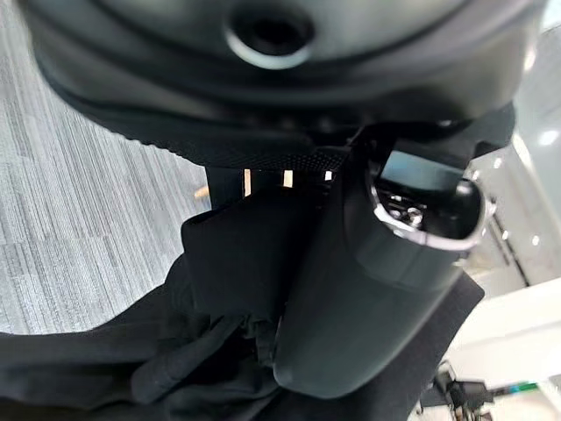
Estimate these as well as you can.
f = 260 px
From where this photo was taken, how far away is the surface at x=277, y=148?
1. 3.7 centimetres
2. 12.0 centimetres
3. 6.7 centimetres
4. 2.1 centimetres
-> 3
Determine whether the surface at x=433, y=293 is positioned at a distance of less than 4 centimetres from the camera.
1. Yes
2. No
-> 2
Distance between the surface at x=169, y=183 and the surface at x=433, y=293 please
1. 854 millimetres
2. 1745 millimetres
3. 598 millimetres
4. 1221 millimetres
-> 4
